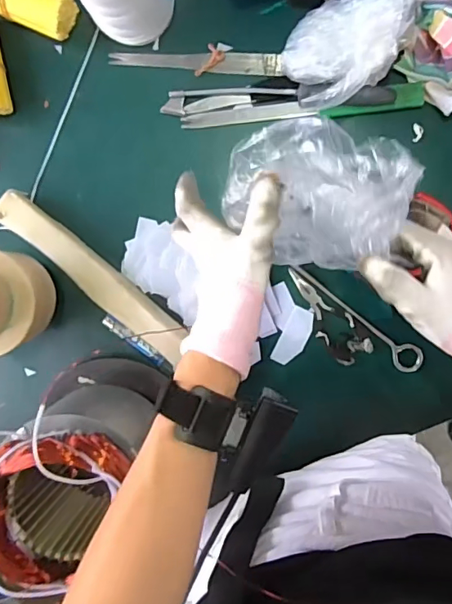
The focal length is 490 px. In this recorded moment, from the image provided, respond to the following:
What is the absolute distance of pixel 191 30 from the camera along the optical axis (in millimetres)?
548

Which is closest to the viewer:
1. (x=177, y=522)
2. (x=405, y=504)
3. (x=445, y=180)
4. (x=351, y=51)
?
(x=177, y=522)

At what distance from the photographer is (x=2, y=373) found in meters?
0.61

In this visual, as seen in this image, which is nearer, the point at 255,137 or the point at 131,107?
the point at 255,137

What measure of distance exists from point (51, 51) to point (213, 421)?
1.571 ft

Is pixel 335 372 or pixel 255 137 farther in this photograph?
pixel 335 372

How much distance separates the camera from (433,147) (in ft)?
1.73

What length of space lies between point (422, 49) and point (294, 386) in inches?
15.67

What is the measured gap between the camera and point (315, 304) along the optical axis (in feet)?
1.83

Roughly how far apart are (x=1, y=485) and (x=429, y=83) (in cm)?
58.3

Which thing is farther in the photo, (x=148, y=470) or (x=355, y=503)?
(x=355, y=503)

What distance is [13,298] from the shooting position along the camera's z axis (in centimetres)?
51.4

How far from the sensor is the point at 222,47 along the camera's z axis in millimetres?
545

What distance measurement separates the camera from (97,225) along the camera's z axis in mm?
581

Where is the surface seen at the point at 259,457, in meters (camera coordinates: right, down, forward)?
(0.024, 0.110, 0.349)

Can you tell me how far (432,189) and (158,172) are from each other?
0.32 metres

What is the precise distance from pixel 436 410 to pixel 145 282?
0.36 meters

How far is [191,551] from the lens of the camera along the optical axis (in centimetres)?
32.3

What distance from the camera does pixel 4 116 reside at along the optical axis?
575 mm

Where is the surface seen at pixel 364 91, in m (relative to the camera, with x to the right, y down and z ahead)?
(0.146, -0.223, 0.494)

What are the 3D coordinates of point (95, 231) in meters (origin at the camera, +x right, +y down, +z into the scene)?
(-0.152, -0.084, 0.583)

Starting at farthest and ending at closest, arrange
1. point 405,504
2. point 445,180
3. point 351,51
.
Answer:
point 445,180, point 351,51, point 405,504

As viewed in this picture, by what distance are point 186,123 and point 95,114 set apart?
109 millimetres
